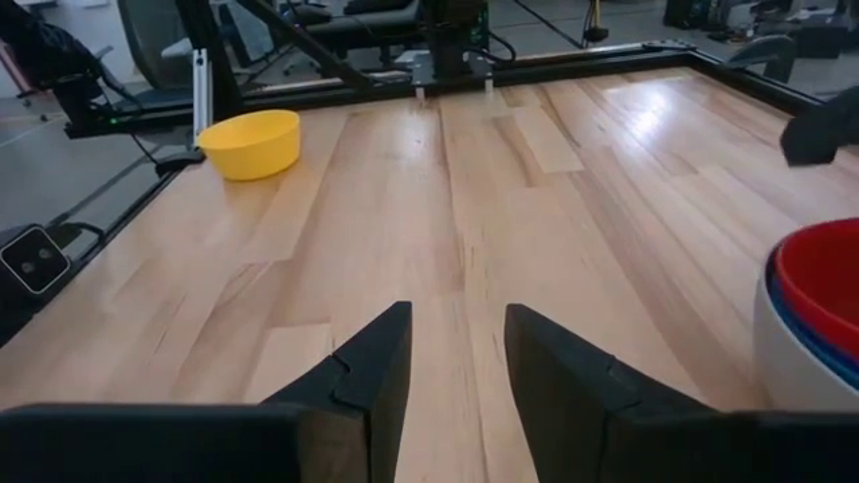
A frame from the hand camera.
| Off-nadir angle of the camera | 55° |
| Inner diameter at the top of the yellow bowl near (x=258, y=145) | 10.8cm |
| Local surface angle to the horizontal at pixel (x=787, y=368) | 85° |
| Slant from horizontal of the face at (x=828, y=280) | 61° |
